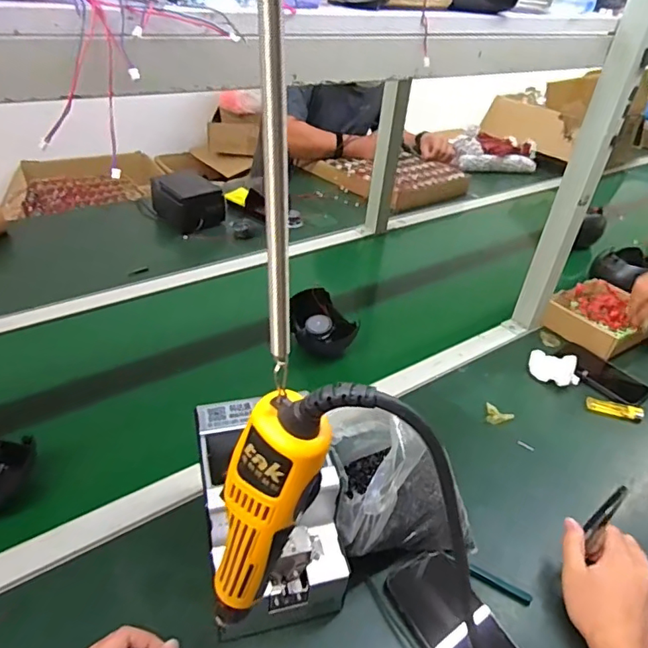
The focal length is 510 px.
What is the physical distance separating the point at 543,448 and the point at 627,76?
1.713ft

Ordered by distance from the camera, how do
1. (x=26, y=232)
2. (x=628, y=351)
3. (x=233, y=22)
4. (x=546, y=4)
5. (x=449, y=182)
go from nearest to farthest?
(x=233, y=22), (x=546, y=4), (x=628, y=351), (x=26, y=232), (x=449, y=182)

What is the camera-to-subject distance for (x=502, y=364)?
85.3cm

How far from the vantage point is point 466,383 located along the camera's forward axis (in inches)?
31.43

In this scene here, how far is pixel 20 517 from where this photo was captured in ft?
2.241

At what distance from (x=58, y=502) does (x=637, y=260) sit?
3.838ft

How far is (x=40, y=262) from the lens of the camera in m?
1.108

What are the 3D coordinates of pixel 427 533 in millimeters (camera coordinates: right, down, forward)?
(113, 229, 560)

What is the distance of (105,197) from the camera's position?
63.31 inches

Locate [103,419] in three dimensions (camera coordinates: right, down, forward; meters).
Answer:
(-0.328, 0.142, 0.758)

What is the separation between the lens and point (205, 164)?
2400mm

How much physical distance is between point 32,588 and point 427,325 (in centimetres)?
99.5

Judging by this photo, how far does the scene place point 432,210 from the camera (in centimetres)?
144.8

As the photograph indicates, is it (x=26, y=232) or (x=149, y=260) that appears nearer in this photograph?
(x=26, y=232)

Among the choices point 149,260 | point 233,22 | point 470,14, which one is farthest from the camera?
point 149,260

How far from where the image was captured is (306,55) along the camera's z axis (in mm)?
445

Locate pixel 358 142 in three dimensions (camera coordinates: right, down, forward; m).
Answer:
(0.098, -0.520, 1.468)

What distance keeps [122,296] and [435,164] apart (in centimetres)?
98.8

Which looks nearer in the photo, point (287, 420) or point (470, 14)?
point (287, 420)

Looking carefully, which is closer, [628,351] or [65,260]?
[628,351]

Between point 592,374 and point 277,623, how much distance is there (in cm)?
71.4

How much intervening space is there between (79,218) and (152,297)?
1.001 feet

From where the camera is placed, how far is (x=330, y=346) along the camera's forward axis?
80.8 centimetres
